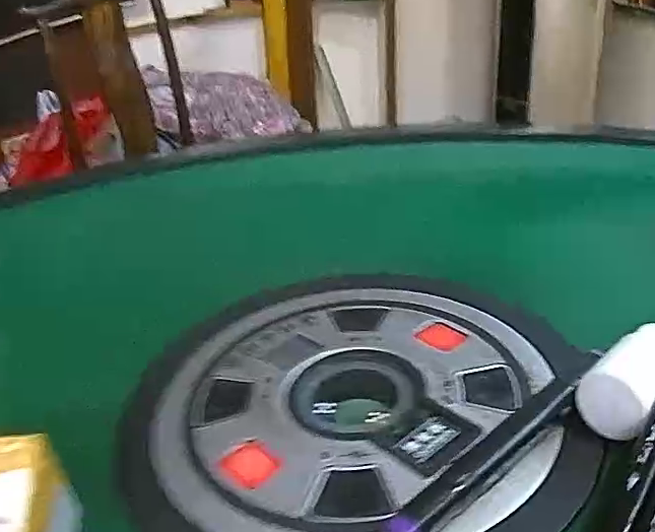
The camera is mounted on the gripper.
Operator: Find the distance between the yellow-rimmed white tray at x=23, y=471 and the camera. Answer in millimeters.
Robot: 234 mm
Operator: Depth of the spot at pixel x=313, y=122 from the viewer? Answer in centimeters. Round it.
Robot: 222 cm
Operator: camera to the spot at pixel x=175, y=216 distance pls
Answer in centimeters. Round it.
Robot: 54 cm
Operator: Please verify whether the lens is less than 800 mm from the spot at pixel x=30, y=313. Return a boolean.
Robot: true
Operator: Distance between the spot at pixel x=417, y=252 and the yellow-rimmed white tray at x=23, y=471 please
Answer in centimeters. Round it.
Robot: 29 cm
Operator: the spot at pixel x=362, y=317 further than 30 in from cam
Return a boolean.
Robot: false
